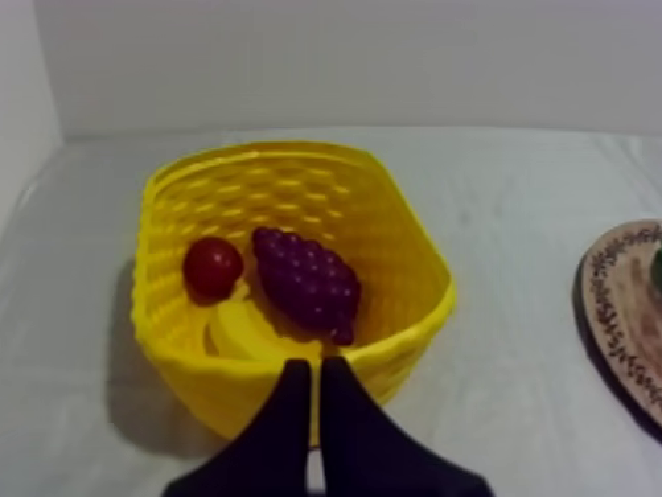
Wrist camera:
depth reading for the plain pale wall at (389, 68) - 0.66 m
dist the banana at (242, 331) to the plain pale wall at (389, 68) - 0.43 m
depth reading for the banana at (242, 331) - 0.39 m
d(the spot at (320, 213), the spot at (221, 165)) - 0.10 m
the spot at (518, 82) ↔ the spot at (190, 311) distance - 0.55 m
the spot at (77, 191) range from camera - 0.58 m
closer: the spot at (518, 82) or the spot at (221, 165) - the spot at (221, 165)
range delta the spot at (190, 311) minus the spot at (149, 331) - 0.15 m
